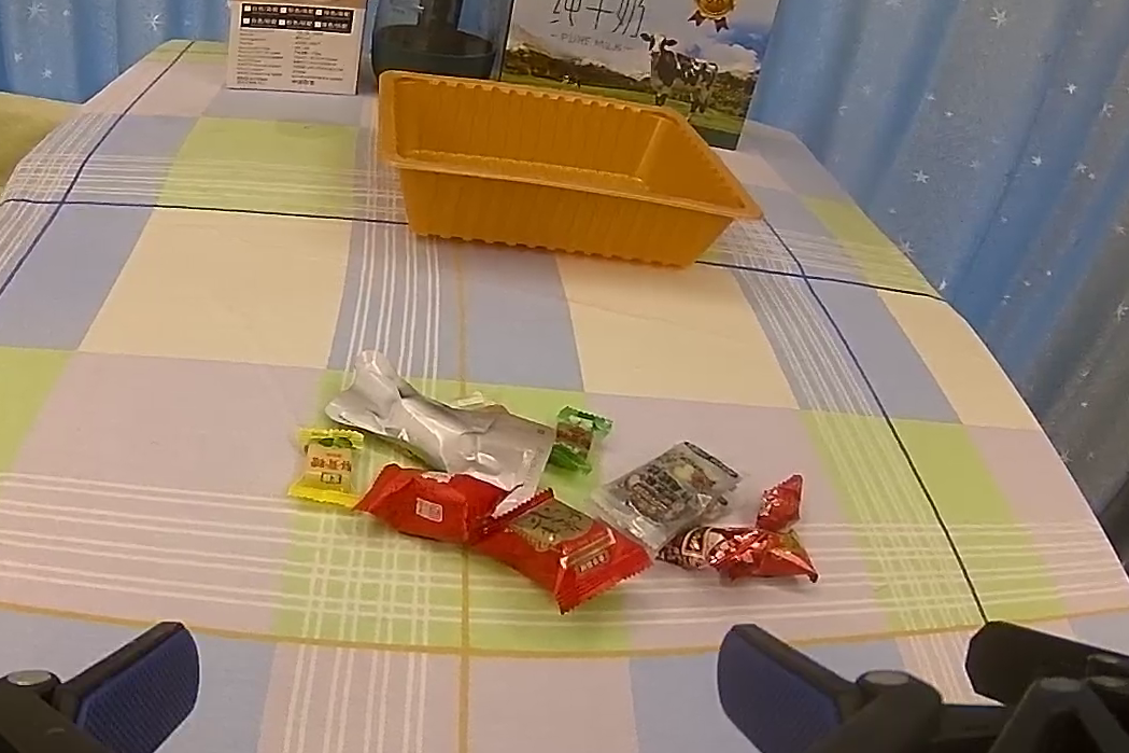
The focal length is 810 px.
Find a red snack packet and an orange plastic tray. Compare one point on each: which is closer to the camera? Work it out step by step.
Red snack packet: at (555, 543), depth ≈ 32.8 cm
Orange plastic tray: at (508, 193), depth ≈ 51.6 cm
Comparison: 32.8 < 51.6
Closer to the camera: red snack packet
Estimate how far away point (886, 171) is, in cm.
96.7
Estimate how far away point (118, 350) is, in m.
0.429
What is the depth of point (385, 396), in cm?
40.0
